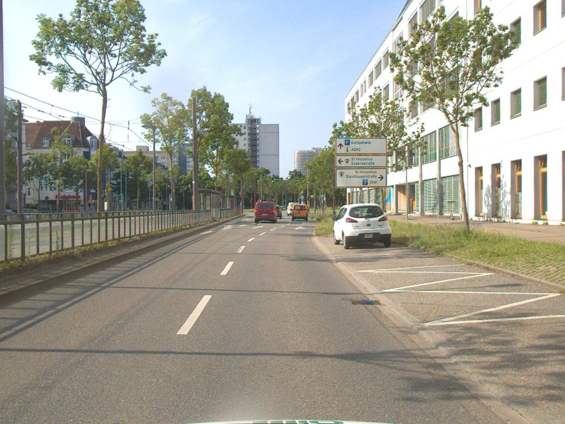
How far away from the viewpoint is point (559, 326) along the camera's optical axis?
7.09 m

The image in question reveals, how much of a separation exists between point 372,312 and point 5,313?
5.29 m

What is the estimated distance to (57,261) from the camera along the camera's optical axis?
12.5m

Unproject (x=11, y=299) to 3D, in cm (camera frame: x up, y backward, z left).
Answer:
(-131, -891, 428)

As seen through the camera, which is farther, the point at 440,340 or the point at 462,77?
the point at 462,77

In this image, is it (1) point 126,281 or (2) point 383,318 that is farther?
(1) point 126,281

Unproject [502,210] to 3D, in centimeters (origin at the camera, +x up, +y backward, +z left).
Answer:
(11, -3198, -1219)

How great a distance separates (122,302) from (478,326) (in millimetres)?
5261

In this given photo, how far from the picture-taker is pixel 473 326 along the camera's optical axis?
7364 mm

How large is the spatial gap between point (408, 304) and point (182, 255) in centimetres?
936

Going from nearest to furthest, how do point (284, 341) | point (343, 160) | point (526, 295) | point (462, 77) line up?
point (284, 341) → point (526, 295) → point (462, 77) → point (343, 160)

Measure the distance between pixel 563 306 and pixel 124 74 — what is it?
50.2 feet

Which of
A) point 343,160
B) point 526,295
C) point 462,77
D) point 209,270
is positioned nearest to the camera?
point 526,295

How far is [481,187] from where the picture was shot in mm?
35638

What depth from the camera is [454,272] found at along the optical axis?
12.5m

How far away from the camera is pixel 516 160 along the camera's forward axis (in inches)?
1214

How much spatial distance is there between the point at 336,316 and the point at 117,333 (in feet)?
10.1

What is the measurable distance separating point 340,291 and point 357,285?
3.18 ft

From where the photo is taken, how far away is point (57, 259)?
1244 centimetres

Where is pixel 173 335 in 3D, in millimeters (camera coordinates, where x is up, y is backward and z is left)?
(-1402, -6773, 1305)

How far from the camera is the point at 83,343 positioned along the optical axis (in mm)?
6335

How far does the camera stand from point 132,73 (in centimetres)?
1916

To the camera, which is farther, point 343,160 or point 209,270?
point 343,160
